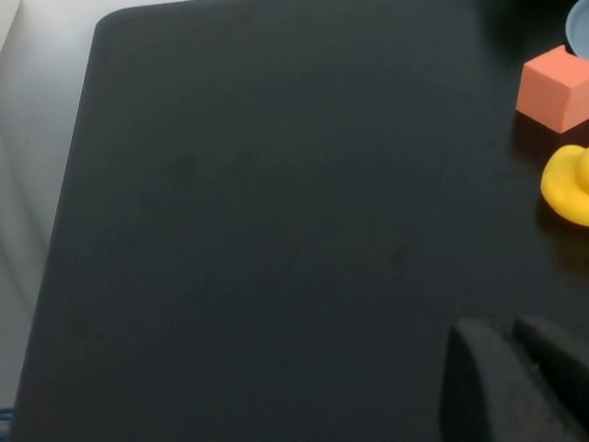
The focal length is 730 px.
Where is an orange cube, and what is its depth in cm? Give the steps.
Position in the image: (562, 89)
Edge pixels: (545, 125), (576, 56)
Size in pixels = sqrt((576 - 545)^2 + (125 - 56)^2) = 76 px
True size ≈ 5.0 cm
Depth = focal length * true size / size in pixels = 730 * 5.0 / 76 = 48.0 cm
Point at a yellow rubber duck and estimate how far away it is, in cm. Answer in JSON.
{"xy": [575, 171], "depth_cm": 42.4}
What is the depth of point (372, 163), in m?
0.482
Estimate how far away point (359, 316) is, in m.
0.384
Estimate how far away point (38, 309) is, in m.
0.408
